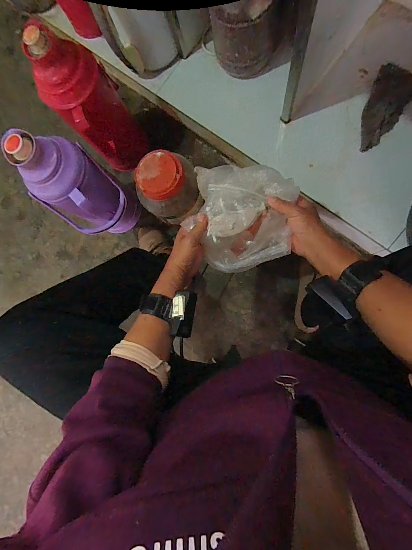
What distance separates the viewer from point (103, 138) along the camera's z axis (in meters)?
0.650

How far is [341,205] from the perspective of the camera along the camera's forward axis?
647 millimetres

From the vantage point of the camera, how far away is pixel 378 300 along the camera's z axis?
12.10 inches

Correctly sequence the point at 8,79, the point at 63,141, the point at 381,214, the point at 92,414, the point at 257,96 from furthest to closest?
1. the point at 8,79
2. the point at 257,96
3. the point at 381,214
4. the point at 63,141
5. the point at 92,414

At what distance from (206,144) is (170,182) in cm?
29.3

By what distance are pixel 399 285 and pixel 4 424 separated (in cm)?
115.0

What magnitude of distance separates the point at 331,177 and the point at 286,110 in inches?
8.17

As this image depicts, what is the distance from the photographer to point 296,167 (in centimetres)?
68.8

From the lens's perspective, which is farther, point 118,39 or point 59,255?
point 59,255

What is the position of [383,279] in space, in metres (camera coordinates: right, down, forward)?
(0.226, 0.006, 0.314)

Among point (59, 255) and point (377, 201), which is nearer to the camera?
point (377, 201)

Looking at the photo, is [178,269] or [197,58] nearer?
[178,269]

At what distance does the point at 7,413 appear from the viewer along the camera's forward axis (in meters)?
0.830

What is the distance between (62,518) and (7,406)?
2.968ft

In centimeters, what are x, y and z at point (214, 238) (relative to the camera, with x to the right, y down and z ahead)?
(1.5, -6.5, 44.3)

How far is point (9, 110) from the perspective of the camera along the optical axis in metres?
0.960

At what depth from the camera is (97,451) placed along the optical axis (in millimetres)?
244

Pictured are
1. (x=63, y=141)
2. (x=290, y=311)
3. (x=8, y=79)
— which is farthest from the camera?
(x=8, y=79)

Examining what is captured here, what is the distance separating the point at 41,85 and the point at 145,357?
0.604m

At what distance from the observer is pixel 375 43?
62.1 centimetres

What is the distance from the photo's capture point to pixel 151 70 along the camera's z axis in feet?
2.396

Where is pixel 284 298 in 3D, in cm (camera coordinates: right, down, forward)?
(23.4, 7.2, 73.7)

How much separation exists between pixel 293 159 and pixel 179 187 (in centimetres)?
34.2
